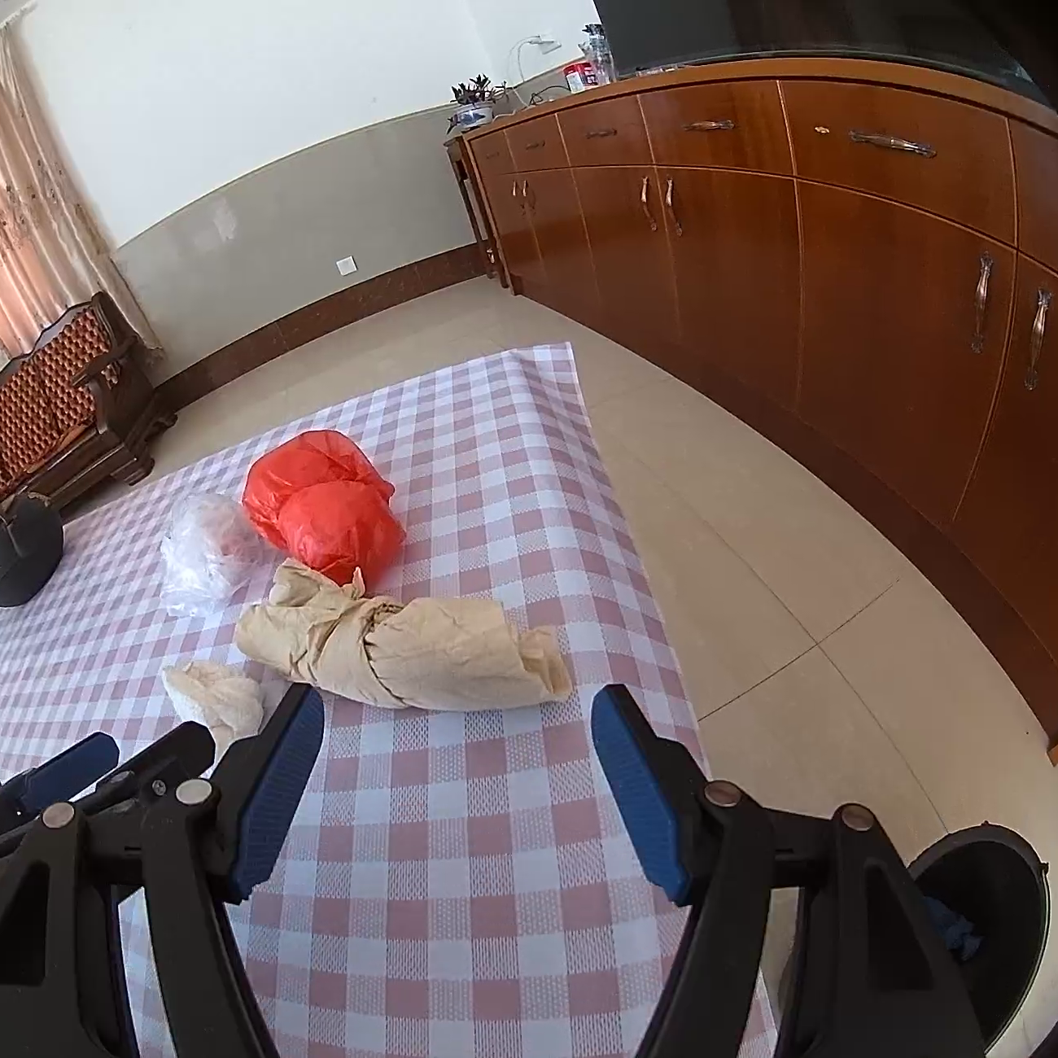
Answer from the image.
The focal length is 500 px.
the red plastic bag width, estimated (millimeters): 62
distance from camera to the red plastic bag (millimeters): 239
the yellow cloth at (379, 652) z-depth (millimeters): 172
